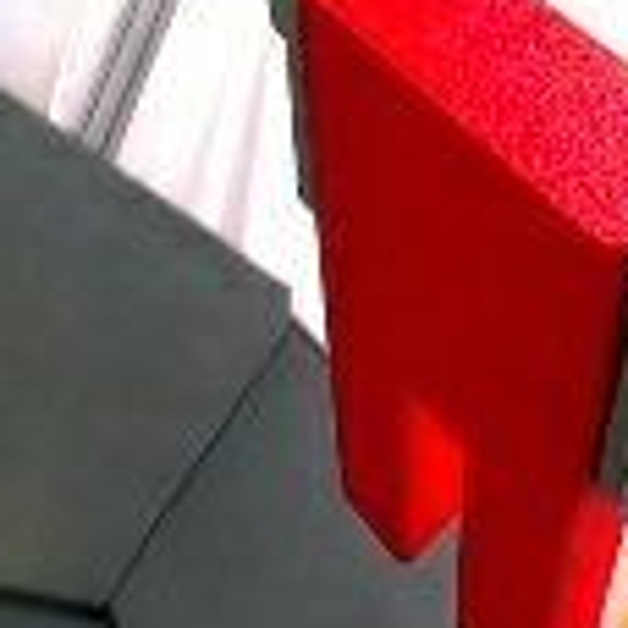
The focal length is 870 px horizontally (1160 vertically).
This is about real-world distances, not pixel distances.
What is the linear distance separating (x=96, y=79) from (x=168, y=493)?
0.595 metres

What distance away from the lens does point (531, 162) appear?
108 millimetres

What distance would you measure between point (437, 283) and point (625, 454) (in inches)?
1.35

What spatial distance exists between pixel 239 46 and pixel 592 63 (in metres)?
0.861

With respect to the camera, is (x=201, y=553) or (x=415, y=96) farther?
(x=201, y=553)

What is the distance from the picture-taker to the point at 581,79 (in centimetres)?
11.7

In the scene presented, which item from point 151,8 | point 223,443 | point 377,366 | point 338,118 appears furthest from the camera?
point 151,8

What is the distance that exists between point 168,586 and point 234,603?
4.1 centimetres

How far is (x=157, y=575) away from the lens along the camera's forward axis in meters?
0.500

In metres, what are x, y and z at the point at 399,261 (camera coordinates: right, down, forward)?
(0.014, -0.006, 0.139)

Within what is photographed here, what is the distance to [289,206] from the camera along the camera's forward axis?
2.796ft

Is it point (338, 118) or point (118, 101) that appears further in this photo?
point (118, 101)

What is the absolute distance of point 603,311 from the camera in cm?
10.5

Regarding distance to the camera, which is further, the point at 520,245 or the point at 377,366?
the point at 377,366

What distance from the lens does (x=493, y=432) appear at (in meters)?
0.138

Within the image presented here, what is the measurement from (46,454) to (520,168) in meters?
0.415

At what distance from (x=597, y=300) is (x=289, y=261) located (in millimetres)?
730

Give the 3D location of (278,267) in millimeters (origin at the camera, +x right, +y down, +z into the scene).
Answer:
(-31, -31, 840)

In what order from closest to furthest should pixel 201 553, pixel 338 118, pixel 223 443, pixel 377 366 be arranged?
pixel 338 118 → pixel 377 366 → pixel 201 553 → pixel 223 443

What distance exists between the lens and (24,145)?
51.1 centimetres

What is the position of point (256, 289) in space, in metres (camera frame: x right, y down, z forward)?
(-0.039, -0.012, 0.633)

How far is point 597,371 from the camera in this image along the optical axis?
0.371 ft

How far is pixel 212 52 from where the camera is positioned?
98.1cm
